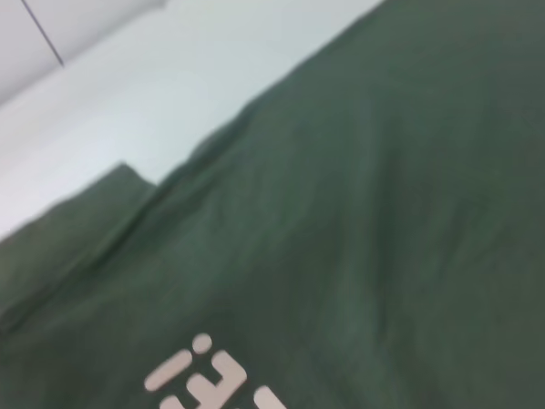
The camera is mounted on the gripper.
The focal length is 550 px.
lens-to-point at <491, 218> distance:
37.4 centimeters
depth reading for the point at <45, 244>:
50.6 centimeters
the point at <87, 387>/the point at <437, 127> farther from lens:
the point at <437, 127>
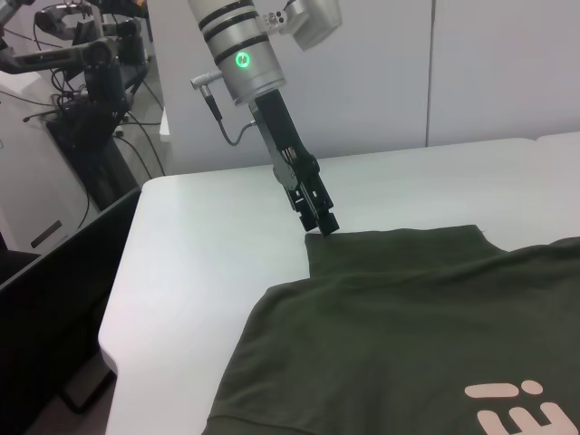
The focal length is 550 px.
lens-to-point at <546, 267> distance:
50.9 centimeters
depth reading for the point at <417, 244>:
57.4 centimeters
the point at <533, 393>/the point at <181, 37> farther from lens:
the point at <181, 37>
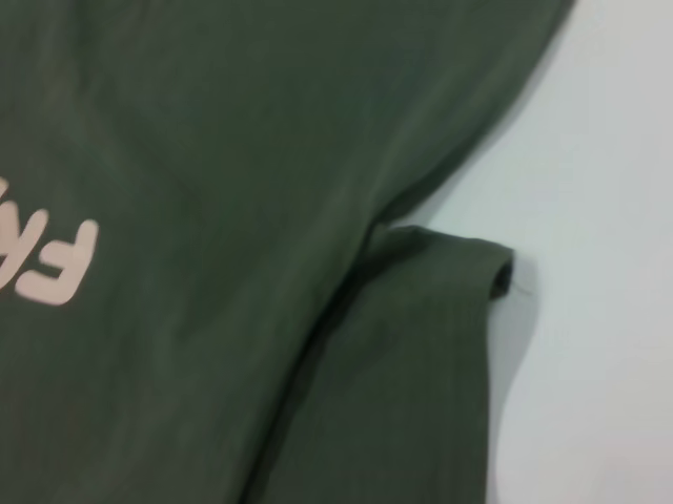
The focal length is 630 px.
lens-to-point at <415, 246> distance:
31.3 centimeters
depth reading for the point at <442, 46>:
37.1 centimeters
the point at <439, 149>/the point at <276, 389> farther from lens:
the point at <439, 149>
